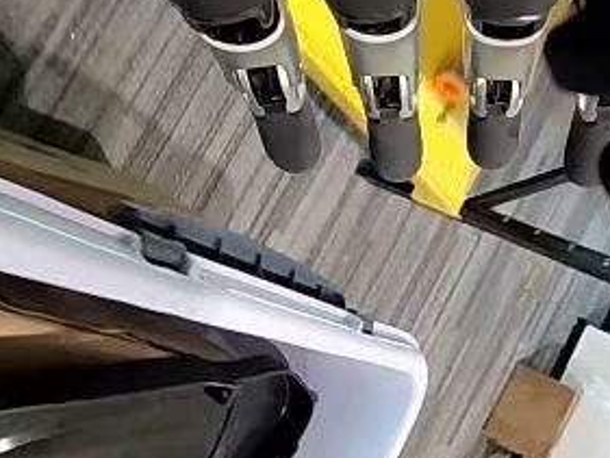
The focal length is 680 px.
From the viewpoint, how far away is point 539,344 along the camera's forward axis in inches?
57.93

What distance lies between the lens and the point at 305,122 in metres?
0.176

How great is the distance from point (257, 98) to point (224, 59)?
0.051 ft

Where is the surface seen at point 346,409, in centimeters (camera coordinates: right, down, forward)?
(3.0, 13.5, 49.9)

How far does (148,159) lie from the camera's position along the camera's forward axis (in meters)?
0.753

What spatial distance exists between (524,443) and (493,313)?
12.92 inches

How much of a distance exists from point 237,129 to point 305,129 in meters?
0.644

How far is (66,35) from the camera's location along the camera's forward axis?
67.8cm

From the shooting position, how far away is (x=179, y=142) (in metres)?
0.771

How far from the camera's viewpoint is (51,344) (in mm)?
303

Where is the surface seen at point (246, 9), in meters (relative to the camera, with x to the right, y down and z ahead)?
(-0.009, -0.036, 0.120)

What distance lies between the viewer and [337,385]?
503mm

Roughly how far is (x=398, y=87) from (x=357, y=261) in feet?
2.703

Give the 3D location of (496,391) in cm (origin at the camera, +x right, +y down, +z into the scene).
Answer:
(40.6, 34.8, 138.3)

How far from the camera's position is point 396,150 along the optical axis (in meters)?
0.186

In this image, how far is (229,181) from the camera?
2.694ft
